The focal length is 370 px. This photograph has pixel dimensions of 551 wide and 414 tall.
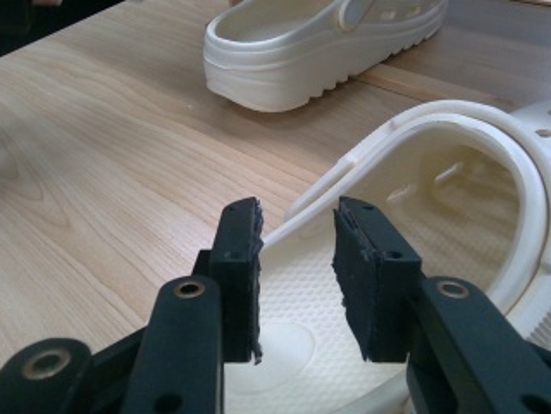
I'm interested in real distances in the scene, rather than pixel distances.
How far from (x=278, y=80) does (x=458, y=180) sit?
0.143m

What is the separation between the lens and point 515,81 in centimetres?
30.1

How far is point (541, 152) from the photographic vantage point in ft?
0.366

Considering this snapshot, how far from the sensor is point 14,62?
402 millimetres

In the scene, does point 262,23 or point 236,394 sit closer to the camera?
point 236,394

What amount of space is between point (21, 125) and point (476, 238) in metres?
0.364

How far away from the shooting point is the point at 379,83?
1.042 feet

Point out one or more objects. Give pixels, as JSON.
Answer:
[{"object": "clog", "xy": [451, 173]}]

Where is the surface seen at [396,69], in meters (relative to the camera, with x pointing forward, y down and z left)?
(0.325, -0.118, -0.104)

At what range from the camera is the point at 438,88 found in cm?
30.1

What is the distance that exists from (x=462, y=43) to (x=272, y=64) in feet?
0.642

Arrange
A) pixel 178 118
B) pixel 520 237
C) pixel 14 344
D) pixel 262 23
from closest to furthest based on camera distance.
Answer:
pixel 520 237 → pixel 14 344 → pixel 178 118 → pixel 262 23

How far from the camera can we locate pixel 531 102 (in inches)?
11.14

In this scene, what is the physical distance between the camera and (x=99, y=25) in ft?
1.472

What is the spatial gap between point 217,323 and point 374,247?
3.6 cm

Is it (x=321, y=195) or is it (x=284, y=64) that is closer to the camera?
(x=321, y=195)

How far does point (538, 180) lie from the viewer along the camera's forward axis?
0.360 ft

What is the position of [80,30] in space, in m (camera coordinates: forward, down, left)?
(0.444, -0.214, 0.237)
